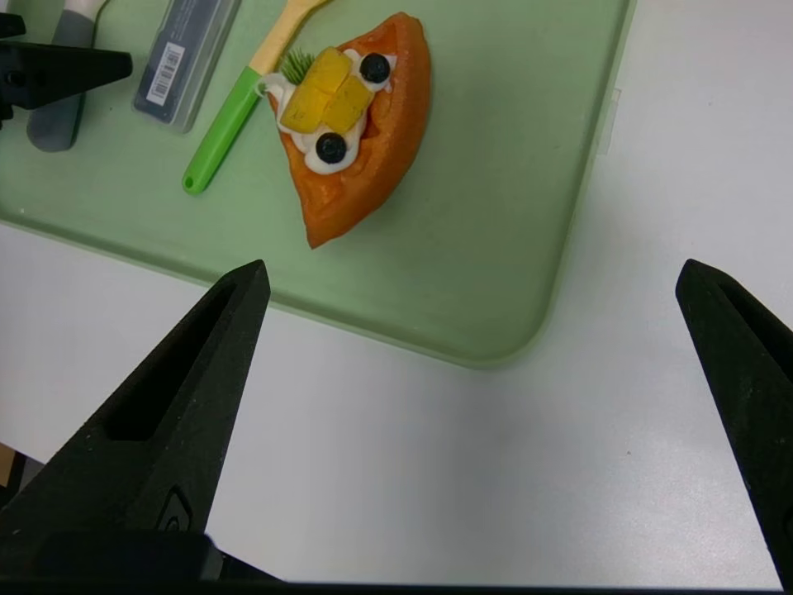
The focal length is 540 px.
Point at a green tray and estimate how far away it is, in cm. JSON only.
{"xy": [437, 279], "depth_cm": 26.4}
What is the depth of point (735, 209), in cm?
22.8
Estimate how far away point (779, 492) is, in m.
0.081
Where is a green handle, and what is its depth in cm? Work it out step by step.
Pixel: (242, 97)
Endpoints: (187, 191), (257, 73)
Span in pixels = √((257 − 187)² + (191 − 73)²) = 137 px
Physical span ≈ 7.7 cm
Distance from the camera = focal length × physical span ÷ span in pixels = 540 × 7.7 ÷ 137 = 30.4 cm
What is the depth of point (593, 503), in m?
0.240
